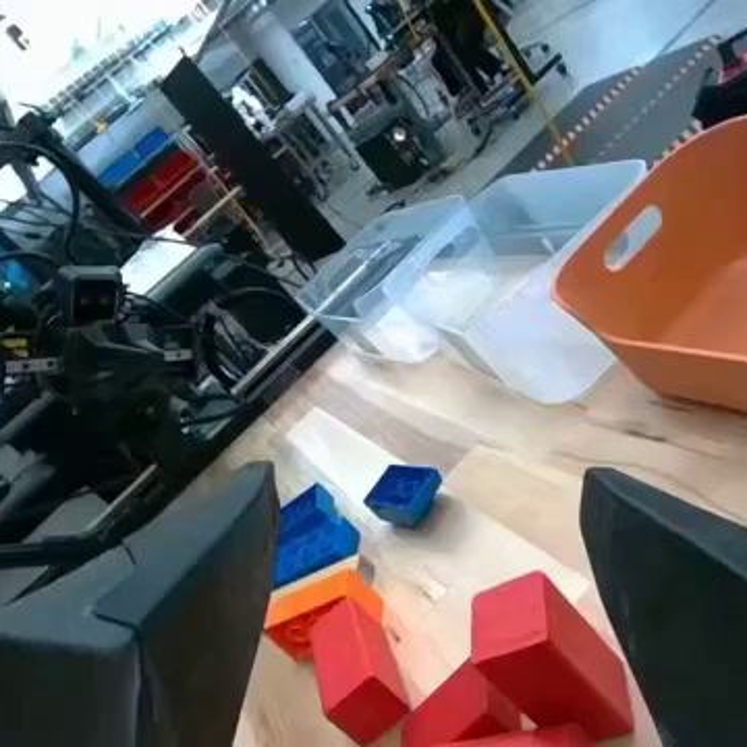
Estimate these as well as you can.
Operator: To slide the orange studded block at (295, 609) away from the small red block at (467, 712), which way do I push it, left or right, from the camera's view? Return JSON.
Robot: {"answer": "left"}
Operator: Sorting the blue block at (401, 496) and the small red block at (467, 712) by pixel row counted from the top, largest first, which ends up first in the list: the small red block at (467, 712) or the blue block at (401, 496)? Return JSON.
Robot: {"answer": "the small red block"}
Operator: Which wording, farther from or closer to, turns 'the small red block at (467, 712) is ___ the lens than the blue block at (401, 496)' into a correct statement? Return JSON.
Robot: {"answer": "closer to"}
